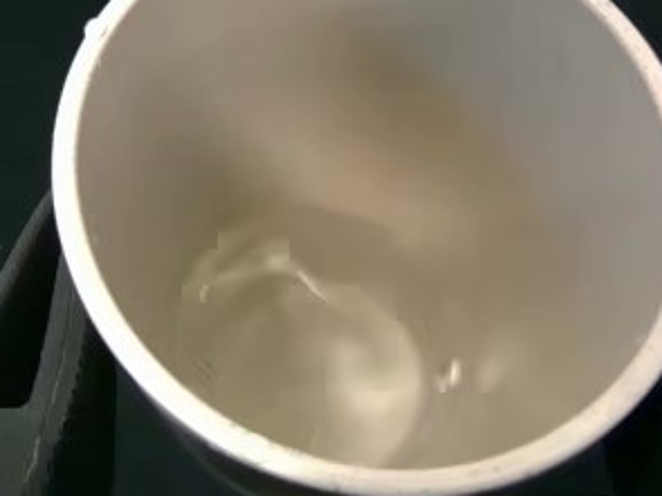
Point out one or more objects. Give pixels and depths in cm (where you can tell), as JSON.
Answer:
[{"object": "beige cup", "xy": [369, 111], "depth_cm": 12.5}, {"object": "little water", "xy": [313, 344]}]

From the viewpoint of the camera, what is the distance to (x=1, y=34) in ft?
1.036

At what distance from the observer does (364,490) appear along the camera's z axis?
0.064 meters

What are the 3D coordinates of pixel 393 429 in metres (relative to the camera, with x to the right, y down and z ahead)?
(0.012, 0.034, 0.139)

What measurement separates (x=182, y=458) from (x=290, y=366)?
4.75 inches

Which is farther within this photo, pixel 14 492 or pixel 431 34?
pixel 431 34

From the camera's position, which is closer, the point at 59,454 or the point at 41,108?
the point at 59,454

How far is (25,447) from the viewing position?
0.234 ft

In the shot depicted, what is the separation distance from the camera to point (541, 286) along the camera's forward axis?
114 millimetres

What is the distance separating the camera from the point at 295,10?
10.6 centimetres

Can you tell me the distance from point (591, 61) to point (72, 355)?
0.074 metres

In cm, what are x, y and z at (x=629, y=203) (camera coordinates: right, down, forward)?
(3.7, -0.6, 9.4)

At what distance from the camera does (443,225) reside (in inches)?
5.33

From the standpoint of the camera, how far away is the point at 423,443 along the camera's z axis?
13.1 centimetres

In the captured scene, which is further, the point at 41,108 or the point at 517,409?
the point at 41,108

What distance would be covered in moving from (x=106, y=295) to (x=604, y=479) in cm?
23.1

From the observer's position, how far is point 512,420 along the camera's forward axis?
105 millimetres

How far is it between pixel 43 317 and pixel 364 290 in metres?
0.074
